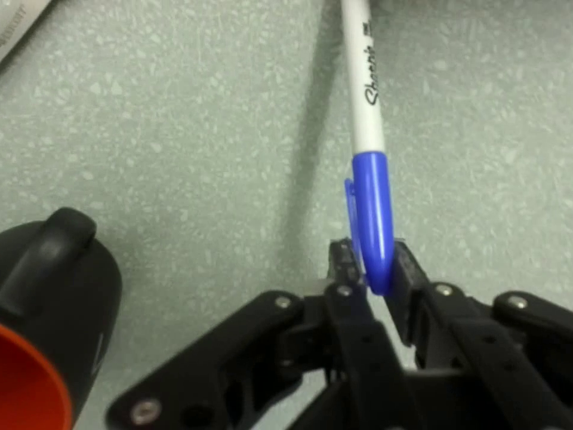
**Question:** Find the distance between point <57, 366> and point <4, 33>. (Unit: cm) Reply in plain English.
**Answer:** Best guess: 14.6 cm.

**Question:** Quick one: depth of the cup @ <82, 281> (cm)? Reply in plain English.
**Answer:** The camera is 20.2 cm from the cup @ <82, 281>.

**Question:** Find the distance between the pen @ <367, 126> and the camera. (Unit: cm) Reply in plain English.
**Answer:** Its depth is about 16.2 cm.

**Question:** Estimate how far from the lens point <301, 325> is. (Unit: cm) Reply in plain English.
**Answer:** Approximately 12.0 cm.

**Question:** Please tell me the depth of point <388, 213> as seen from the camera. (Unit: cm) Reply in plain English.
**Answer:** The camera is 16.0 cm from point <388, 213>.

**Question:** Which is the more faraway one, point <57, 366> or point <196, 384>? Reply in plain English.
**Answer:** The farther one is point <57, 366>.

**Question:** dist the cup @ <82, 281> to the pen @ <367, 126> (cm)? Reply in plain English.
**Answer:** Somewhere around 14.5 cm.

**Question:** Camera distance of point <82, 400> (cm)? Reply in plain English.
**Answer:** That's 18.0 cm.

